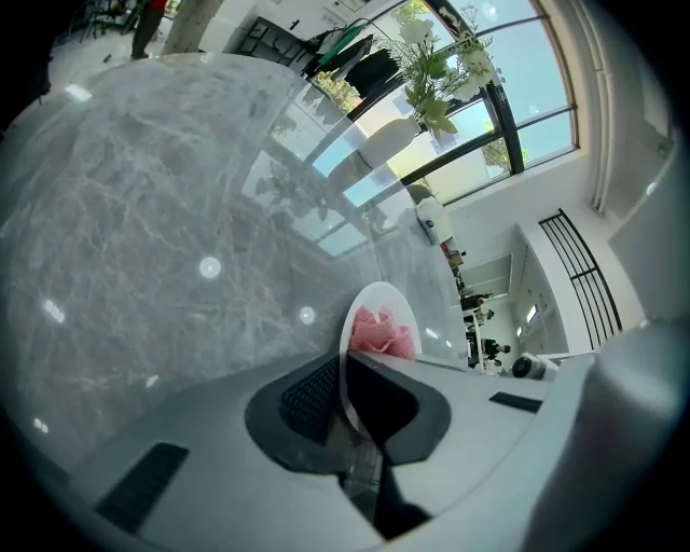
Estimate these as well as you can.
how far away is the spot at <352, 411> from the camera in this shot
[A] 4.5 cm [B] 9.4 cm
B
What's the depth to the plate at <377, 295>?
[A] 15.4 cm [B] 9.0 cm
A
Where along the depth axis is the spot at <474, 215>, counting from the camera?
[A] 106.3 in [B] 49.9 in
A
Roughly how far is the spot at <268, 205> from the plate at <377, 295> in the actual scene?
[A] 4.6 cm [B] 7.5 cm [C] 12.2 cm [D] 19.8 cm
C
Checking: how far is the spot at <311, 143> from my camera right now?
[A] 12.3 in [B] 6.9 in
B
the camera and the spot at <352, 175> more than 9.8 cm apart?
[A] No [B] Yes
B
